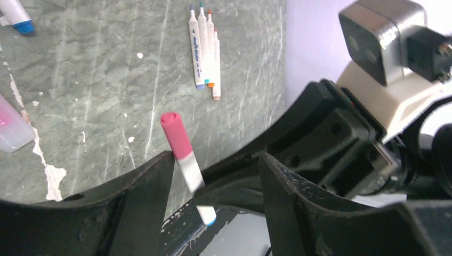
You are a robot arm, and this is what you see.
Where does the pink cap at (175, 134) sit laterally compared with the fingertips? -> left 0.024 m
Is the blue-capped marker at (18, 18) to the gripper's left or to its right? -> left
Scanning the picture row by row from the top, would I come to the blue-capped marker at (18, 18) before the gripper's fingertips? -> yes
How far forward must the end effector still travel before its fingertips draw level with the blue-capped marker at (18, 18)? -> 0.080 m
